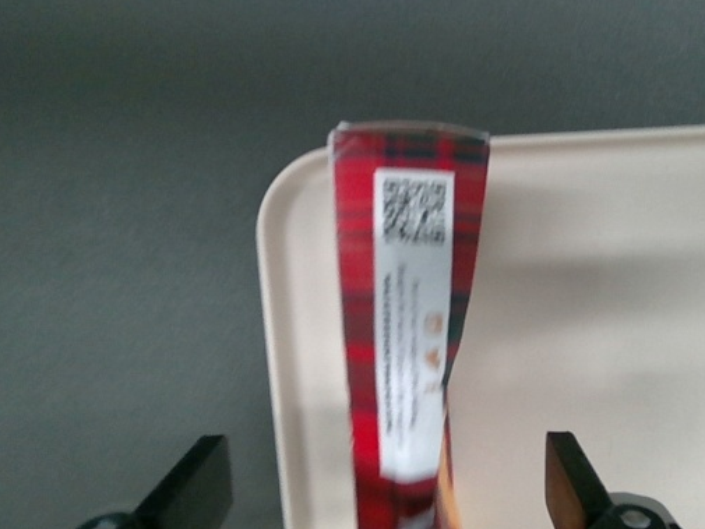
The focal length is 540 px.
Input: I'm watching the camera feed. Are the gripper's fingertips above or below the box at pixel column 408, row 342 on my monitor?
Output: Below.
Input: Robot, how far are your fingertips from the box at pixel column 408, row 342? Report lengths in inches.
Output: 1.8 inches.
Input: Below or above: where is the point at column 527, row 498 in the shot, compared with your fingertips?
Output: Below.
